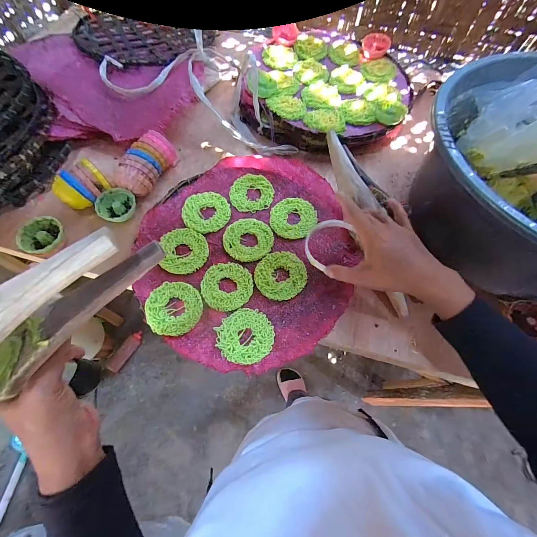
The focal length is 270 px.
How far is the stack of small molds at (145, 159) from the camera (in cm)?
47.5
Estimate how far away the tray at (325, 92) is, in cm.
58.1
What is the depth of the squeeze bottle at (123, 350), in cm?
124.9
